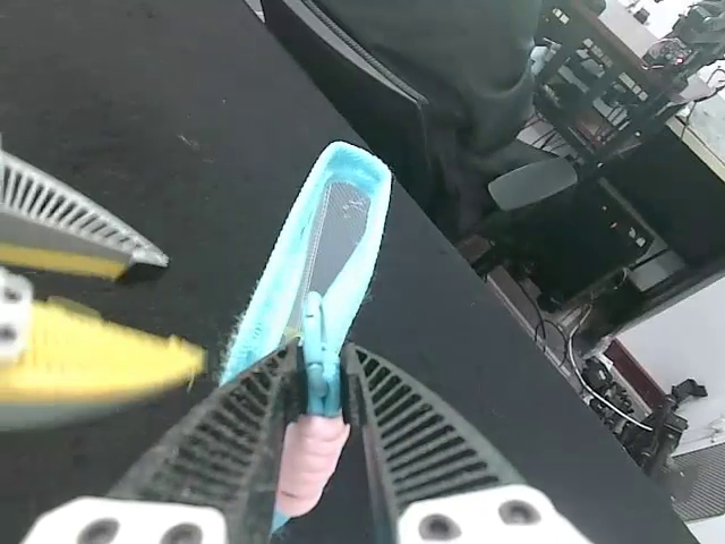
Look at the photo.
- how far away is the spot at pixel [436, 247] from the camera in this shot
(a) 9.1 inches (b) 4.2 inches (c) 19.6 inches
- (c)
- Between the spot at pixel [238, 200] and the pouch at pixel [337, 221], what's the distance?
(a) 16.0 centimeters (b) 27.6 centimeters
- (b)
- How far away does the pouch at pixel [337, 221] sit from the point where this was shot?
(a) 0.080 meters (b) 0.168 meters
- (b)
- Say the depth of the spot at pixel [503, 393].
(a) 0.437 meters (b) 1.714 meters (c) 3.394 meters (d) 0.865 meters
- (a)
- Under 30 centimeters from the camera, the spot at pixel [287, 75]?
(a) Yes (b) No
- (b)
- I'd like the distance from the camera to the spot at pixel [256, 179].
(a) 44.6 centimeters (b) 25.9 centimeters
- (a)
